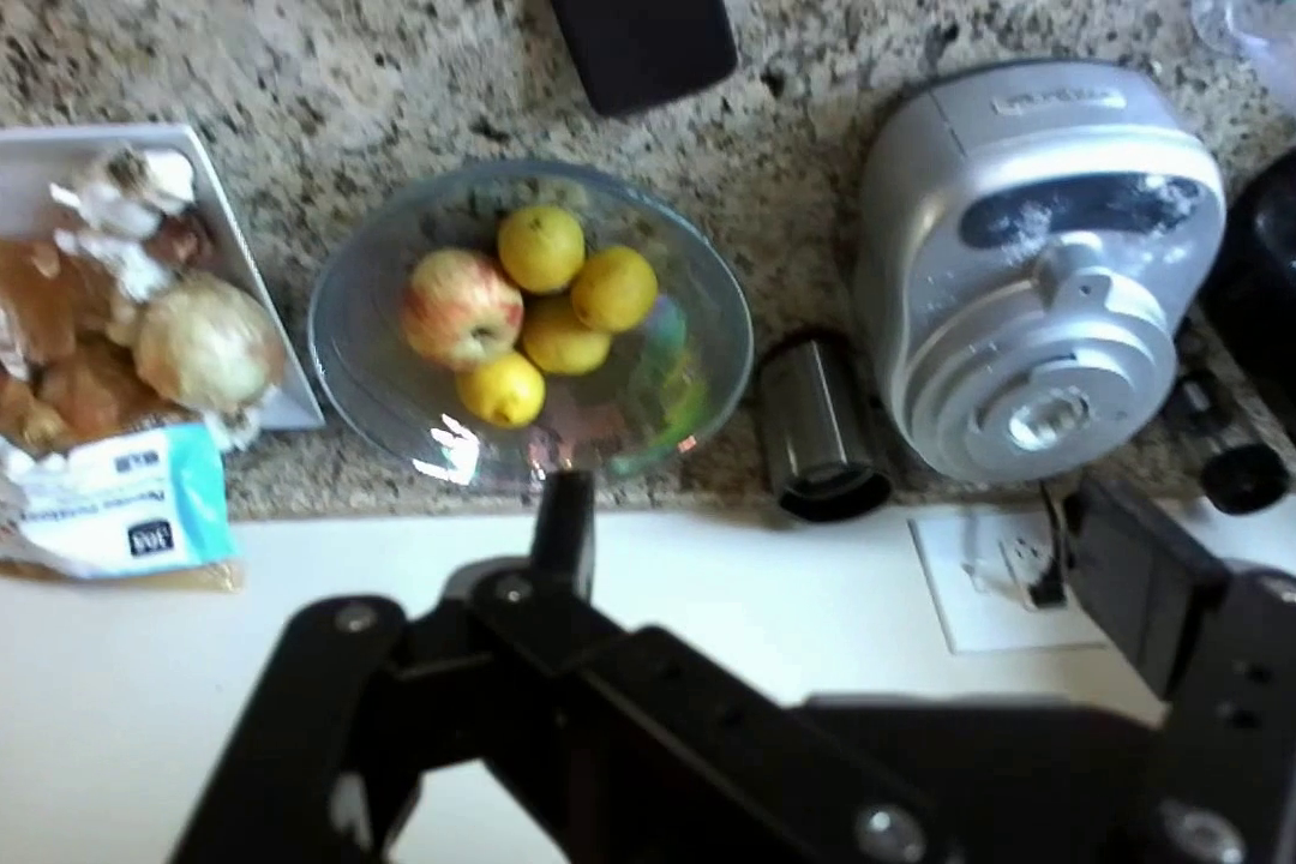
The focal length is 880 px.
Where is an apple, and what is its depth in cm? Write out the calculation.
Pixel: (462, 307)
Endpoints: (405, 288), (519, 333)
Apparent size = sqrt((519 - 405)^2 + (333 - 288)^2) = 123 px
Real size: about 8.3 cm
Depth = focal length * real size / apparent size = 880 * 8.3 / 123 = 59.4 cm
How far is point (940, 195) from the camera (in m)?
0.503
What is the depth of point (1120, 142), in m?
0.482
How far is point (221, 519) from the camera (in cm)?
66.9
